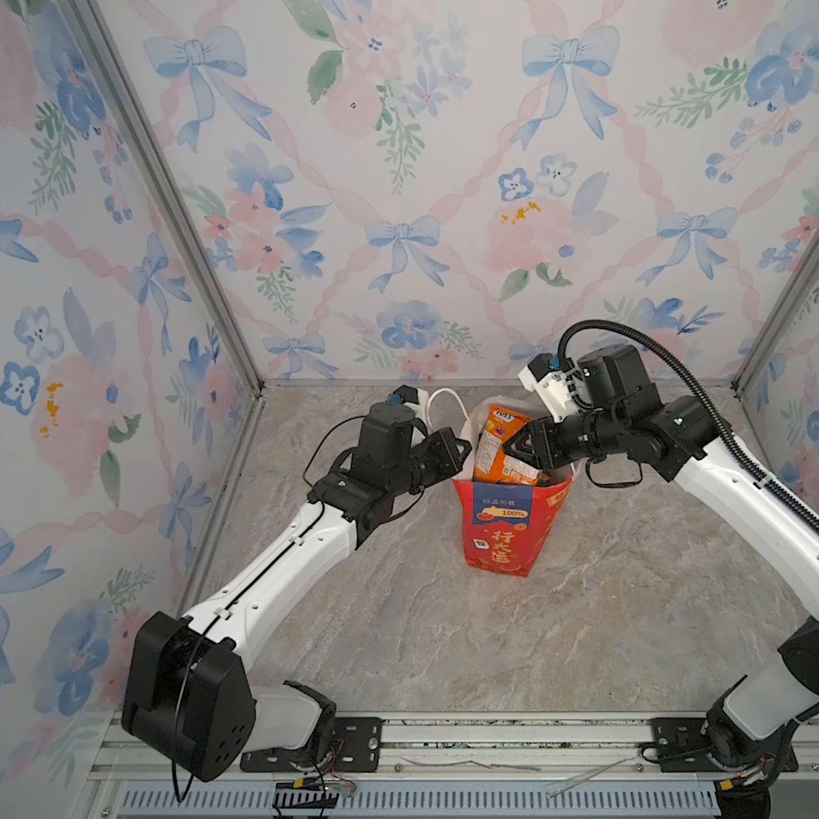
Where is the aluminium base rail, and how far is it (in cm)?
(436, 766), 74.1 cm
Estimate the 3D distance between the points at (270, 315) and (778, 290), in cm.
108.6
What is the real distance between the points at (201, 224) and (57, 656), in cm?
74.3
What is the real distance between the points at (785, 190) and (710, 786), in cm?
98.7
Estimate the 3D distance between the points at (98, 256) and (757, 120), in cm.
105.6
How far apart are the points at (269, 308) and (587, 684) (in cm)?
96.3
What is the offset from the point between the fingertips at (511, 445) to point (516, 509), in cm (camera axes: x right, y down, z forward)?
0.9, 9.6, 2.3
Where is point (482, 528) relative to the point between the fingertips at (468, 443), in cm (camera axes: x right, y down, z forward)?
2.2, 13.4, 0.4
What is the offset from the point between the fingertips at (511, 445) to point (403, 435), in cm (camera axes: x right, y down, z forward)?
-14.1, -1.4, -12.1
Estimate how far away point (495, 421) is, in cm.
79.6
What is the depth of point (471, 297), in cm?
108.9
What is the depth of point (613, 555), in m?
0.953
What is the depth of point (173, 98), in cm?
79.9
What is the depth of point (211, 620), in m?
0.436
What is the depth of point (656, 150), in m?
0.866
